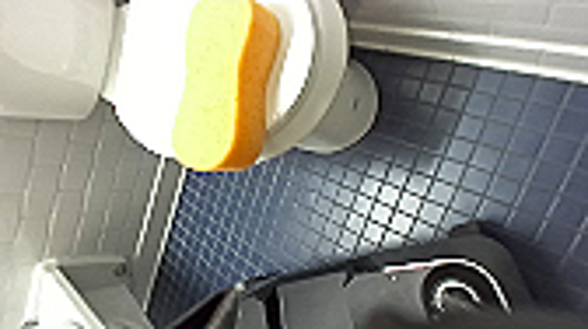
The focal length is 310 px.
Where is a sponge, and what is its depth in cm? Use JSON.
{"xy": [232, 29], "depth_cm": 37.3}
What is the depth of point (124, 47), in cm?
64.3
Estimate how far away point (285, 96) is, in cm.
40.9
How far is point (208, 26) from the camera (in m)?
0.395
